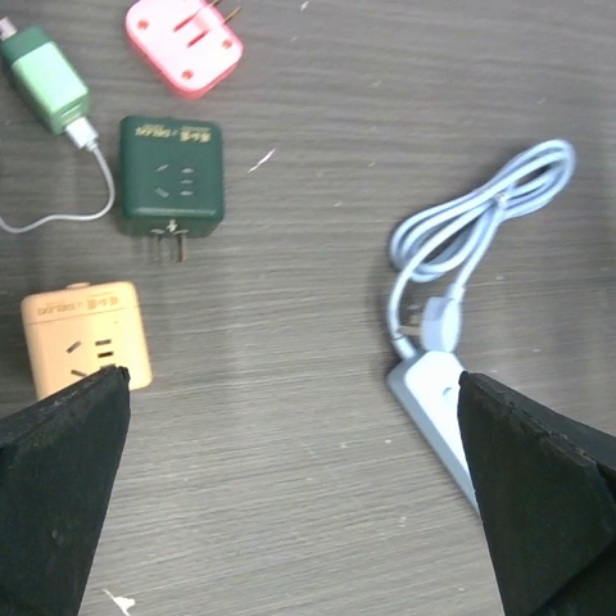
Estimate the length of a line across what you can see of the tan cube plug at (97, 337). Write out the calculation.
Actual size ≈ 5.6 cm
Edges: (29, 350), (143, 330)
Size in the image = √((143 − 29)² + (350 − 330)²) = 116 px
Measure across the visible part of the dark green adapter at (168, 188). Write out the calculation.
Actual size ≈ 5.4 cm
Edges: (122, 188), (222, 188)
Size in the image = 222 − 122 = 100 px
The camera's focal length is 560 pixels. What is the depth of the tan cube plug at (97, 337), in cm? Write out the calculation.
Distance from the camera = focal length × actual size ÷ size in the image = 560 × 5.6 ÷ 116 = 27.0 cm
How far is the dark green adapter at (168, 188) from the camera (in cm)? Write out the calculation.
Distance from the camera = focal length × actual size ÷ size in the image = 560 × 5.4 ÷ 100 = 30.2 cm
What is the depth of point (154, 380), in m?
0.347
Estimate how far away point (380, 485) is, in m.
0.392
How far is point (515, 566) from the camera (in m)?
0.109
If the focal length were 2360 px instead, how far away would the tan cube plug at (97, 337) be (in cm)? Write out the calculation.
Distance from the camera = focal length × actual size ÷ size in the image = 2360 × 5.6 ÷ 116 = 113.9 cm
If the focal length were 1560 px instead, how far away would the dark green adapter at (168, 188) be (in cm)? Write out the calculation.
Distance from the camera = focal length × actual size ÷ size in the image = 1560 × 5.4 ÷ 100 = 84.2 cm
